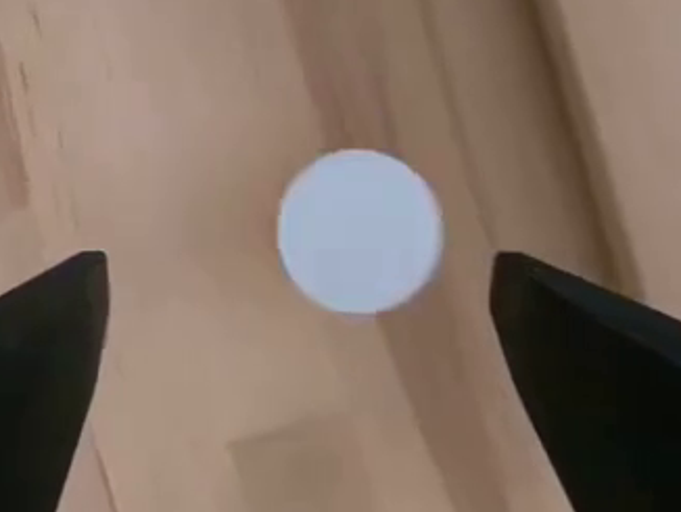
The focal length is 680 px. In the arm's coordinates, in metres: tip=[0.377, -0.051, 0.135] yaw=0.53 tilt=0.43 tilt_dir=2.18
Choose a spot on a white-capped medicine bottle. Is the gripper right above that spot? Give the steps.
White-capped medicine bottle: at (360, 233)
Going straight down, the gripper lands at: (292, 249)
Offset right in the picture ≈ 0.018 m
Offset up in the picture ≈ 0.005 m
Picture right, in the arm's axes = (cos(yaw), sin(yaw)) = (cos(0.53), sin(0.53)) = (0.863, 0.506)
Picture up, in the arm's axes = (-sin(yaw), cos(yaw)) = (-0.506, 0.863)
Move = offset right × picture right + offset up × picture up = 0.018 × (0.863, 0.506) + 0.005 × (-0.506, 0.863) = (0.013, 0.013) m
Goal = tip + move = (0.377, -0.051) + (0.013, 0.013) = (0.390, -0.038) m
Distance to move = √(0.013² + 0.013²) = 0.018 m
Lined up (within 0.02 m)? 0.018 < 0.02, so yes
